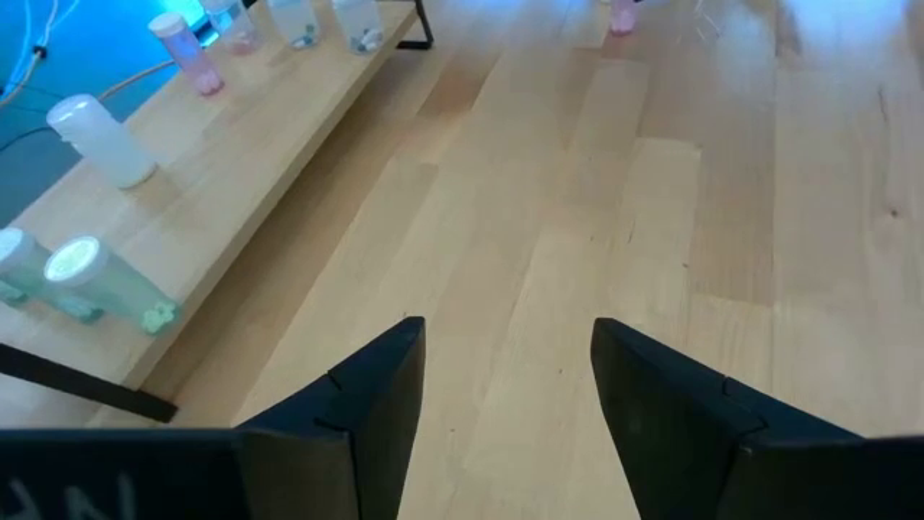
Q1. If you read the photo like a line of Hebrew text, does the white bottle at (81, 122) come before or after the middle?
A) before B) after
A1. B

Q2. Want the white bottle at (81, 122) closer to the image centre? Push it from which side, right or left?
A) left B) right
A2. A

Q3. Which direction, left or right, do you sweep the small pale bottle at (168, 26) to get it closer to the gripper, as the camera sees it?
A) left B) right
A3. B

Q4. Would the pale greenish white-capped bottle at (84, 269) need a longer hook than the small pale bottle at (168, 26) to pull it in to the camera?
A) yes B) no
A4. B

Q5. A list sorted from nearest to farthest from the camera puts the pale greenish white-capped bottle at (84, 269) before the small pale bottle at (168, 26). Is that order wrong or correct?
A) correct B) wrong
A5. A

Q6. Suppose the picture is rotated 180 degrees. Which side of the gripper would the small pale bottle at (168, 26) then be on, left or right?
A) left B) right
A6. B

